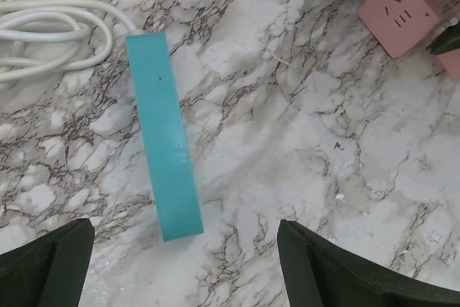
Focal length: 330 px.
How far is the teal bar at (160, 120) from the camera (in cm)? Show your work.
Real size ≈ 15.3 cm
Edges: (144, 35), (183, 236)
Apparent size = √((183 - 144)² + (236 - 35)²) = 205 px
Distance = focal length · real size / apparent size = 330 · 15.3 / 205 = 24.6 cm
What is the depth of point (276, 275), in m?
0.287
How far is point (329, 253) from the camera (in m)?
0.101
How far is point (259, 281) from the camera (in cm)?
28.5
